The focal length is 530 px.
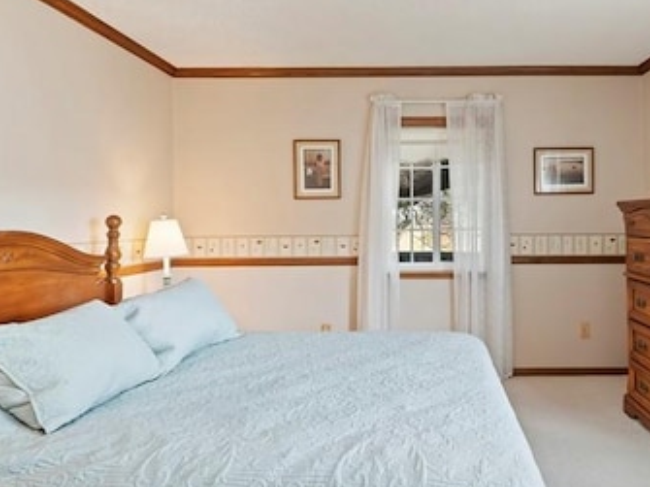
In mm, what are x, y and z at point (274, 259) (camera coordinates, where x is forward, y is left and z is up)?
(4366, 364, -110)

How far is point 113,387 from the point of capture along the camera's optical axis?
2041 mm

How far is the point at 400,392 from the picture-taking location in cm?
194

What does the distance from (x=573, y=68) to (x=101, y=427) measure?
387 cm

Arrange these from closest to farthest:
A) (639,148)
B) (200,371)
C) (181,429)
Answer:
1. (181,429)
2. (200,371)
3. (639,148)

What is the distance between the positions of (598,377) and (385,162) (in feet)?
7.81

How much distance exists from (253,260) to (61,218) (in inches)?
61.5

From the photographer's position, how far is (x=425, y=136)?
4150 millimetres

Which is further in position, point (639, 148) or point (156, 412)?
point (639, 148)

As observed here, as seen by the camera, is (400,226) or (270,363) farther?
(400,226)

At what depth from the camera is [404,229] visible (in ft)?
14.0

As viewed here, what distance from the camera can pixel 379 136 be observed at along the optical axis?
408 centimetres

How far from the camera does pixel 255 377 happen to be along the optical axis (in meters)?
2.26

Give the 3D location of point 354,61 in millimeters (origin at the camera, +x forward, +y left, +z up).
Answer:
(3932, -240, 1388)

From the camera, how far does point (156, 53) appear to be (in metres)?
3.97

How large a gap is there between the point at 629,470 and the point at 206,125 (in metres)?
3.73

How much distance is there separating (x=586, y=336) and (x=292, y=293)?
2383 millimetres

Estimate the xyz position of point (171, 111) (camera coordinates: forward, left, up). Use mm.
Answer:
(4381, 1165, 1058)

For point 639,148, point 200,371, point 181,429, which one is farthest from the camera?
point 639,148

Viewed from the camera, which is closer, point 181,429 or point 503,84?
point 181,429

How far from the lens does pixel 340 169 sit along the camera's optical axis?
4241 mm

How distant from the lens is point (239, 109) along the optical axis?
4.33 metres

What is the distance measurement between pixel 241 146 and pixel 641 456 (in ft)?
11.4
